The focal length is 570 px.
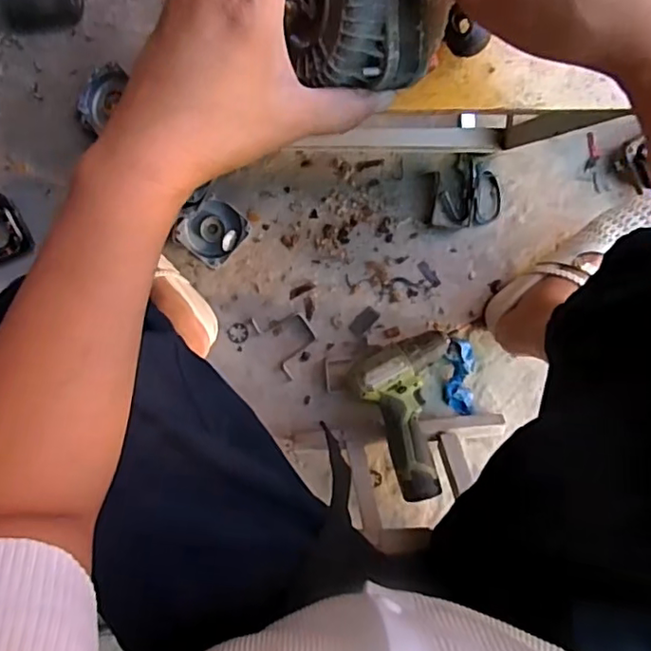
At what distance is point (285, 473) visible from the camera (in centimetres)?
49.5

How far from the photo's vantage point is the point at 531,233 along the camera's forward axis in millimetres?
805

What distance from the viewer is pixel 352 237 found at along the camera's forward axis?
31.34 inches

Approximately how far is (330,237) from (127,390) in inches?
20.76

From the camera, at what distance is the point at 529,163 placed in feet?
2.606

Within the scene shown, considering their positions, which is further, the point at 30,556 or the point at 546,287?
the point at 546,287

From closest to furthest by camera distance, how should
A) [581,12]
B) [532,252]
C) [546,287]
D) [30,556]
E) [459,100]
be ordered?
1. [581,12]
2. [30,556]
3. [459,100]
4. [546,287]
5. [532,252]

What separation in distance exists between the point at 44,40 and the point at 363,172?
0.472 m

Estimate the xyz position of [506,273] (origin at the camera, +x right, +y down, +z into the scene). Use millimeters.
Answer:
(241, -72, 811)

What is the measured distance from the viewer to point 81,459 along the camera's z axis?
0.282 meters

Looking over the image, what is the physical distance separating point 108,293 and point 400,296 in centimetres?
58.8

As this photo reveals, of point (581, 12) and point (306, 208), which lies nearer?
point (581, 12)

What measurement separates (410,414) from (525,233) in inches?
11.30

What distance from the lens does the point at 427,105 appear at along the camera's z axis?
348 millimetres

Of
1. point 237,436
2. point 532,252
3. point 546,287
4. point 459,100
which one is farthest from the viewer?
point 532,252

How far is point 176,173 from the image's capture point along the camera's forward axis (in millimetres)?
247

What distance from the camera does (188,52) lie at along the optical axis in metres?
0.232

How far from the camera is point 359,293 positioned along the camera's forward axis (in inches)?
31.91

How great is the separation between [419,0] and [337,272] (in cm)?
54.6

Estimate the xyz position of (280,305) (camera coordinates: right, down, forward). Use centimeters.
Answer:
(-6.5, -3.0, 81.2)

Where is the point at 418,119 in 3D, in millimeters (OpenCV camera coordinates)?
(120, -273, 761)

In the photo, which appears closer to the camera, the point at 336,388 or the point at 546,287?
the point at 546,287

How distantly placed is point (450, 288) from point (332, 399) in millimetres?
223
